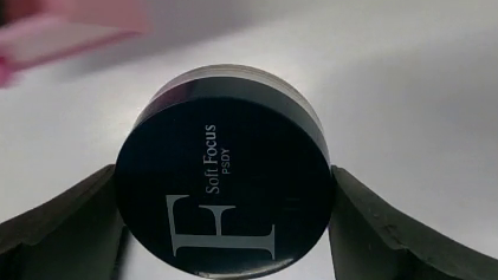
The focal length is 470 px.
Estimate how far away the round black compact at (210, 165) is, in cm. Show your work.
True size ≈ 6.1 cm
Edge pixels: (142, 115), (315, 243)
Size in the image = √((315 − 142)² + (243 − 115)²) = 215 px
Depth = focal length × true size / size in the image = 470 × 6.1 / 215 = 13.3 cm
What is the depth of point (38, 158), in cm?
37.2
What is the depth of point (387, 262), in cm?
8.3
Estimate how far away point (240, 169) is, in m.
0.126
